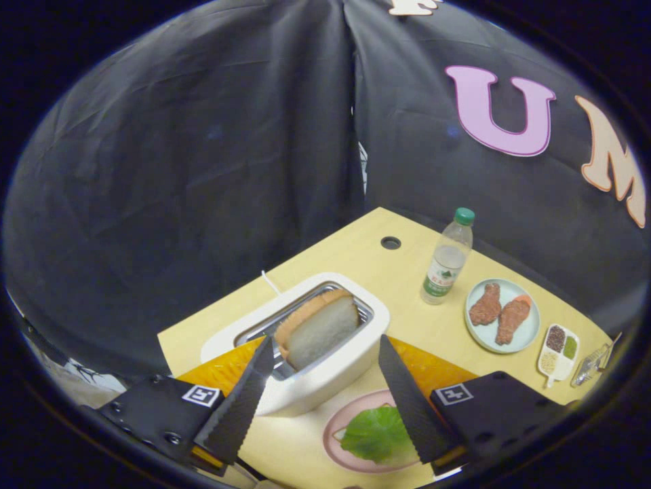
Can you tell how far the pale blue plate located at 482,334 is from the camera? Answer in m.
0.320 m
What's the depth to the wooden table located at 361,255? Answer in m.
0.554 m
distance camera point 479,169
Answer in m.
0.483 m
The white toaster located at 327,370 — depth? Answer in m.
0.175 m
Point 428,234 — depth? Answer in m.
0.613 m
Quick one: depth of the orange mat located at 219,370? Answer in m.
0.086 m
